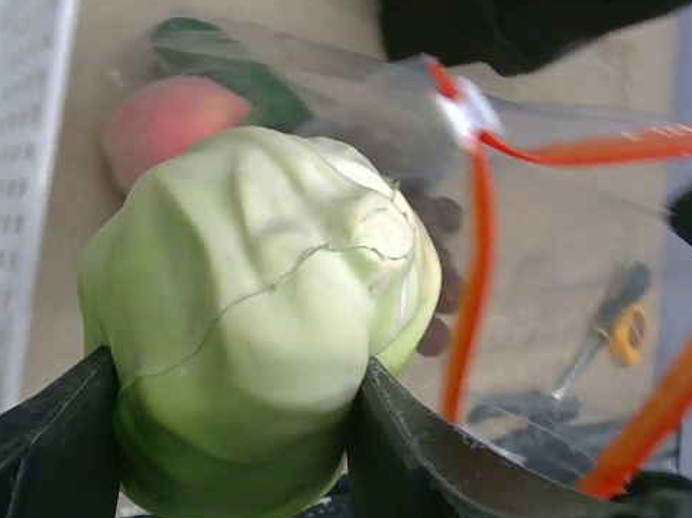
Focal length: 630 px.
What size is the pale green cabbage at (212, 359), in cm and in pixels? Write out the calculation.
Real size ≈ 8.8 cm
Endpoints: (130, 496), (343, 145)
Size in the image = sqrt((343 - 130)^2 + (496 - 145)^2) = 411 px
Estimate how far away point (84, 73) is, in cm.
33.3
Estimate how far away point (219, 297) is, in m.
0.11
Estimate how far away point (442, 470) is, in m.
0.07
